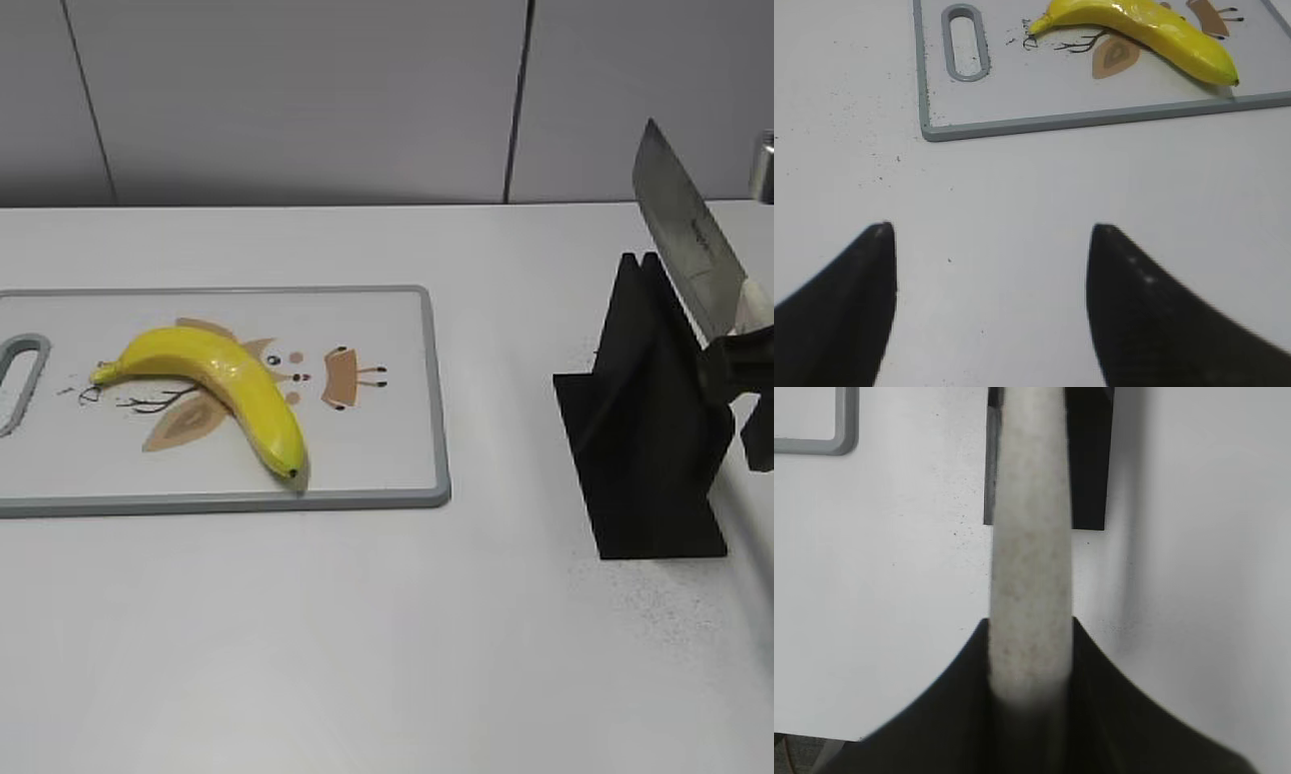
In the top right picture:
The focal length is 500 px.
distance from camera to the board at (990, 117): 42.5 cm
